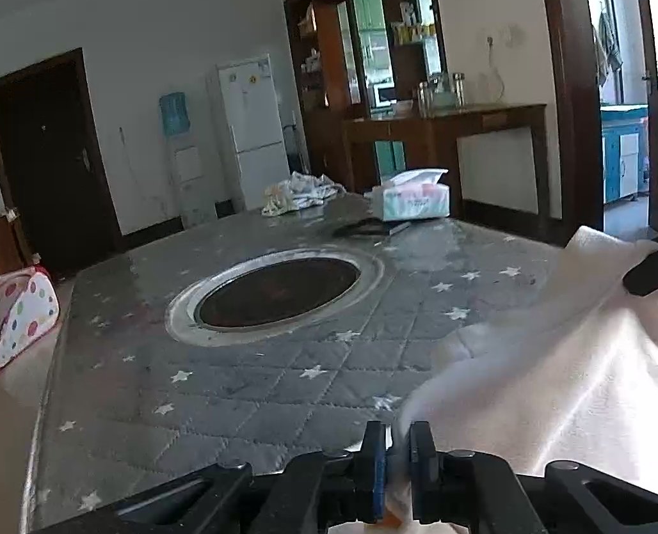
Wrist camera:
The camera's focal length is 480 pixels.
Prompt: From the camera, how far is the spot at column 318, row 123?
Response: 4.5 m

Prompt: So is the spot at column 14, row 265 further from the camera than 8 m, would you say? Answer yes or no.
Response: No

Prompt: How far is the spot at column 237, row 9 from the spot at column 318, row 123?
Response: 1.5 m

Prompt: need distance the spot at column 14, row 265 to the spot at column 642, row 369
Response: 4.2 m

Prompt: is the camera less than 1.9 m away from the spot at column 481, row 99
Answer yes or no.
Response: No

